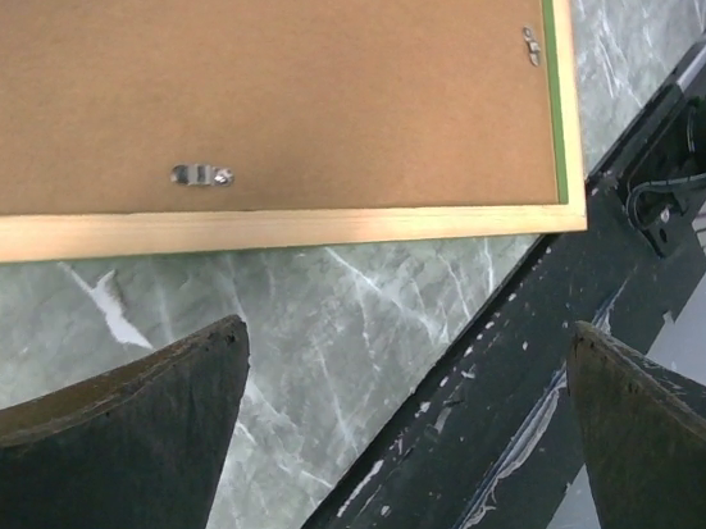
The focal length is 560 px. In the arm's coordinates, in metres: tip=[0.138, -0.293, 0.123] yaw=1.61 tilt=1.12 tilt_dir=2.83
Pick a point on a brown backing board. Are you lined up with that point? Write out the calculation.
Brown backing board: at (329, 74)
Going straight down, the gripper lands at: (270, 328)
Gap right in the picture ≈ 0.016 m
Gap up in the picture ≈ 0.112 m
Picture right, in the arm's axes = (cos(yaw), sin(yaw)) = (cos(1.61), sin(1.61)) = (-0.039, 0.999)
Picture up, in the arm's axes = (-sin(yaw), cos(yaw)) = (-0.999, -0.039)
Move = gap right × picture right + gap up × picture up = 0.016 × (-0.039, 0.999) + 0.112 × (-0.999, -0.039) = (-0.113, 0.012) m
Target = tip + move = (0.138, -0.293) + (-0.113, 0.012) = (0.025, -0.281) m
Distance to move = √((-0.113)² + 0.012²) = 0.114 m
Lined up (within 0.02 m)? 0.114 ≥ 0.02, so no
